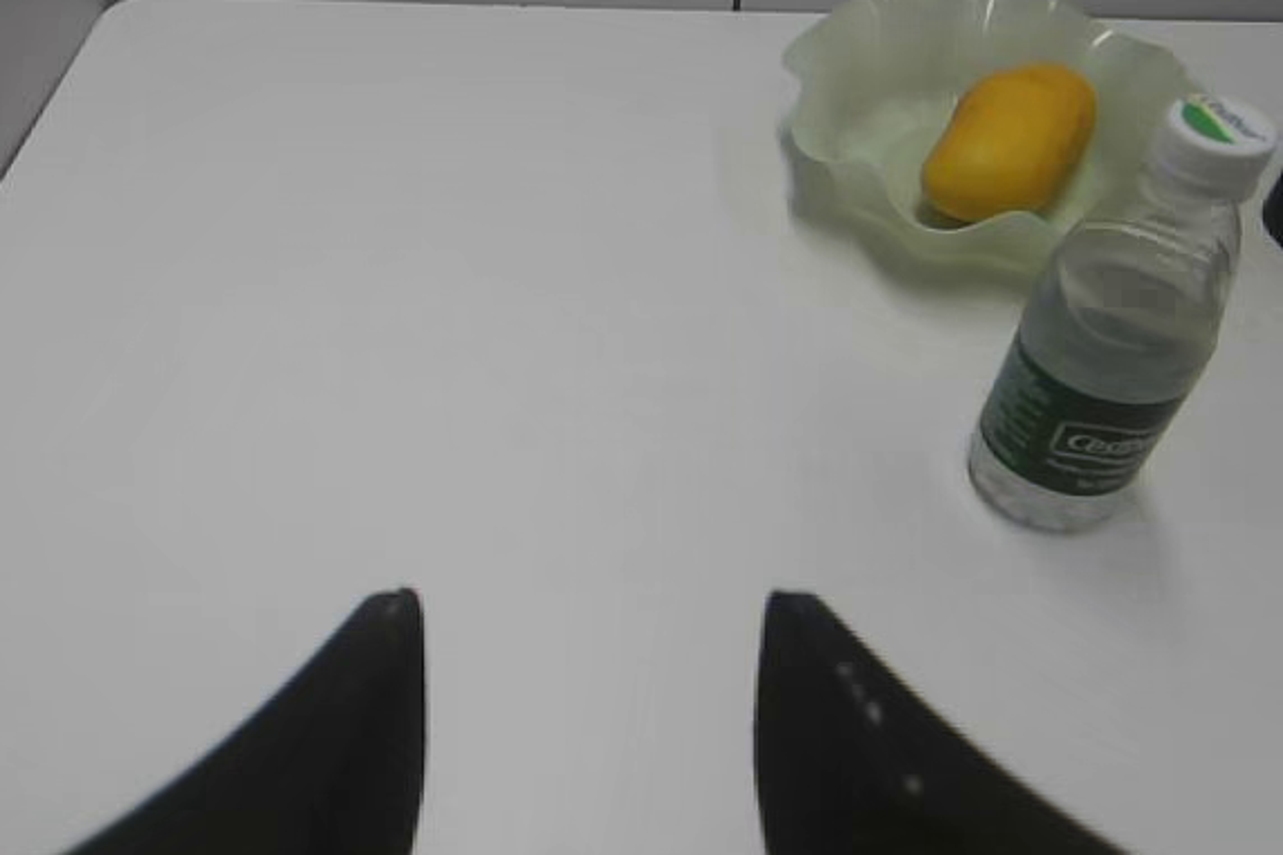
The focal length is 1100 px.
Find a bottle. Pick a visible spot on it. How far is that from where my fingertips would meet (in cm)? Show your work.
Where the fingertips would meet: pixel (590, 700), depth ~ 12.0 cm
Bottle: pixel (1104, 348), depth ~ 36.6 cm
Ahead = object depth - fingertip depth = 36.6 - 12.0 = 24.6 cm
Right of the fingertips ~ 17.5 cm
Down from the fingertips ~ -4.4 cm
Straight-line distance = sqrt(ahead**2 + right**2 + down**2) = sqrt(24.6**2 + 17.5**2 + (-4.4)**2) = 30.5 cm
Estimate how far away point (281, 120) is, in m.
0.613
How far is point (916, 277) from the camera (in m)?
0.533
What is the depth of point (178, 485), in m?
0.440
